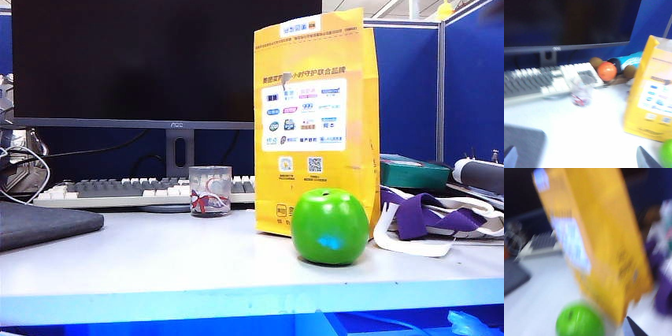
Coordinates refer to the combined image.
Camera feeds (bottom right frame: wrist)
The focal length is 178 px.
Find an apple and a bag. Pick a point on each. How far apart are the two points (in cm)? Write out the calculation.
Apple: pixel (579, 325), depth ~ 27.7 cm
Bag: pixel (601, 235), depth ~ 27.3 cm
Difference in the image plane ~ 14.3 cm
Depth difference = 27.7 - 27.3 = 0.4 cm
Distance = sqrt(difference in the image plane**2 + depth difference**2) = sqrt(14.3**2 + 0.4**2) = 14.3 cm
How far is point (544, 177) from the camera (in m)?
0.28
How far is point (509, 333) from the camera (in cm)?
41.4
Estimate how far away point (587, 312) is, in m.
0.29
